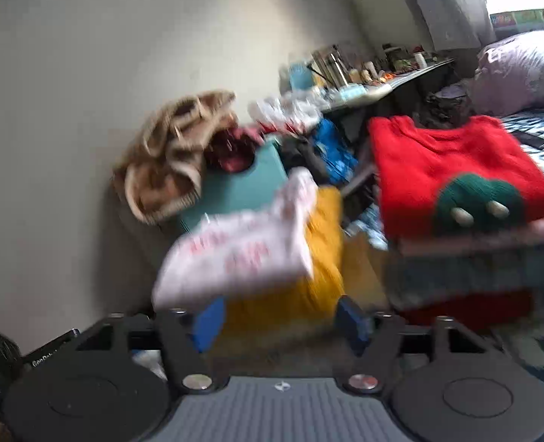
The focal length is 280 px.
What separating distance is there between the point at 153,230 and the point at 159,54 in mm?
864

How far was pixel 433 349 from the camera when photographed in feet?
0.210

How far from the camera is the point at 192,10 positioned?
3.802 feet

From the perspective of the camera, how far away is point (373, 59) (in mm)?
1649

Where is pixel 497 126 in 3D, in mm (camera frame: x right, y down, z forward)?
(317, -139, 290)

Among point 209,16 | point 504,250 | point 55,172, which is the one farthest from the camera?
point 209,16

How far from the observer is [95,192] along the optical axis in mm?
1112

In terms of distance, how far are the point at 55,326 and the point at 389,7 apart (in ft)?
8.688

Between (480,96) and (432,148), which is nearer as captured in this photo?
(432,148)

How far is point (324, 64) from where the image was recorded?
1.353m

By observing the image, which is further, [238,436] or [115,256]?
[115,256]

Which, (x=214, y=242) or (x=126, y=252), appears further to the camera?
(x=126, y=252)

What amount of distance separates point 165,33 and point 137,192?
0.883m

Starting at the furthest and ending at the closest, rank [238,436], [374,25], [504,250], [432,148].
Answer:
[374,25] → [432,148] → [504,250] → [238,436]

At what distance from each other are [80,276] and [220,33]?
1412 mm

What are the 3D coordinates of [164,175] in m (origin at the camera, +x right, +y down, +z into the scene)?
(-0.352, -0.153, 0.879)

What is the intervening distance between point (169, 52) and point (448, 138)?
4.380 ft

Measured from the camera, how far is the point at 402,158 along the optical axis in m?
0.291

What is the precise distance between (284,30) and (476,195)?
161.6 cm

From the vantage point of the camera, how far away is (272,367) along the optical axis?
298mm

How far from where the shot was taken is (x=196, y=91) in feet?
4.117

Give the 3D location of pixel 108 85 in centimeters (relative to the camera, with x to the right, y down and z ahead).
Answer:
(-77.0, -64.6, 106.0)

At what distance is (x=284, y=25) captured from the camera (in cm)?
139.0
